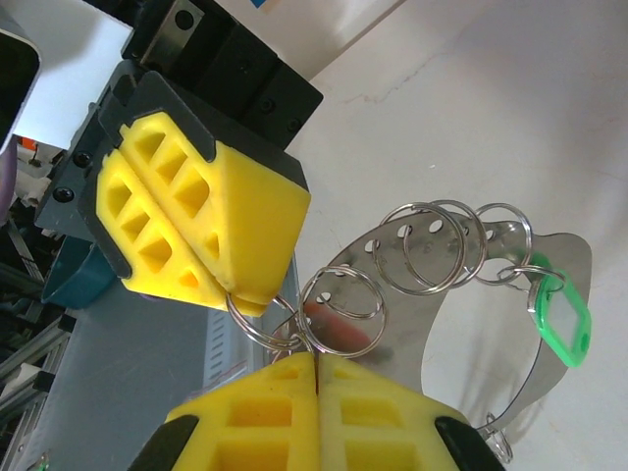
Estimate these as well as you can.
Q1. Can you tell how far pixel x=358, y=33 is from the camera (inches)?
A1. 25.5 in

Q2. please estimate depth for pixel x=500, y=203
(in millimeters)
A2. 272 mm

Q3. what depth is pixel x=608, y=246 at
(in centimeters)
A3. 22.3 cm

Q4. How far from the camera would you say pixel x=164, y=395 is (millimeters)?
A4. 417 mm

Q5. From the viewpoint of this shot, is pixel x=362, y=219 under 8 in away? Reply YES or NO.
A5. NO

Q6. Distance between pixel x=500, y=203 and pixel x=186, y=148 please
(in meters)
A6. 0.238 m

